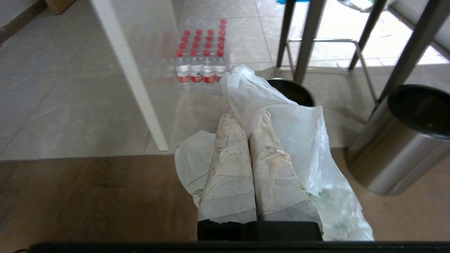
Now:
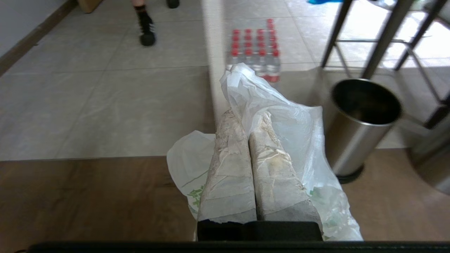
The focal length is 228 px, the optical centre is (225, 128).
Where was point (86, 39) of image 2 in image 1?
[50, 41]
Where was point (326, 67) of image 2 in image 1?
[281, 67]
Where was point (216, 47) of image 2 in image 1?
[120, 49]
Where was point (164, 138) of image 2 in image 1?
[107, 139]
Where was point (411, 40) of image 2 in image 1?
[359, 40]
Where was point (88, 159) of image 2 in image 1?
[29, 160]
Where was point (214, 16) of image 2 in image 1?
[107, 19]
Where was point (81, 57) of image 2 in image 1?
[42, 59]
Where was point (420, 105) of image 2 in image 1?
[366, 104]
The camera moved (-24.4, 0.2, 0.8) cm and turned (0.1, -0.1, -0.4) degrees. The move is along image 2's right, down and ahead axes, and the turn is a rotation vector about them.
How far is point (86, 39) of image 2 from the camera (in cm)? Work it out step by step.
Same point in image 1: (50, 41)
Lens distortion: small
Without the rotation = (50, 41) rotated by (-0.1, 0.1, 0.4) degrees = (51, 40)
Shift in x = 51 − 86 = -35 px
Pixels from centre = 51 − 225 = -174 px
Depth = (focal length × move right − pixels from centre × move ahead) / shift = (228 × (-24.4) − (-174) × 0.8) / (-35) = (-5563.2 − (-139.2)) / (-35) = -5424 / (-35) = 155.0 cm
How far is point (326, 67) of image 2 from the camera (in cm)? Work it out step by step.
Same point in image 1: (281, 67)
Lens distortion: small
Without the rotation = (281, 67) rotated by (-0.1, 0.1, 0.4) degrees = (282, 68)
Shift in x = 282 − 326 = -44 px
Pixels from centre = 282 − 225 = 57 px
Depth = (focal length × move right − pixels from centre × move ahead) / shift = (228 × (-24.4) − 57 × 0.8) / (-44) = (-5563.2 − 45.6) / (-44) = -5608.8 / (-44) = 127.5 cm
